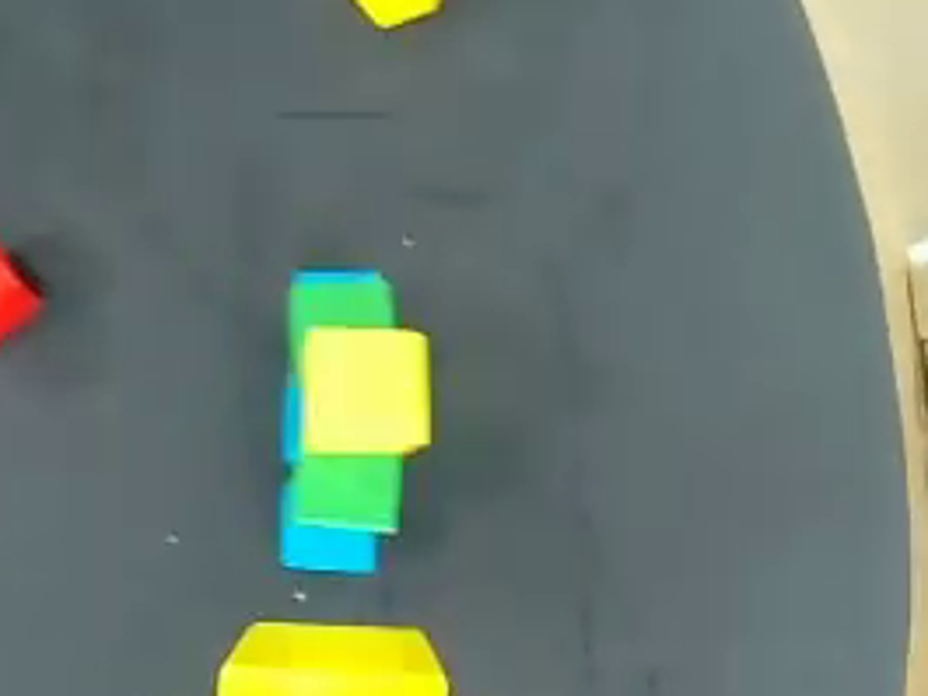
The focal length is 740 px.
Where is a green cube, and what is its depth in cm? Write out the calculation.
Location: (351, 491)
Endpoints: (295, 494), (400, 494)
Apparent size = 400 - 295 = 105 px
Physical size ~ 3.2 cm
Depth = focal length * physical size / apparent size = 740 * 3.2 / 105 = 22.6 cm
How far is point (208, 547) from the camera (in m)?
0.271
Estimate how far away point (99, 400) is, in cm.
27.0
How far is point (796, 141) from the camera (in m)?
0.338
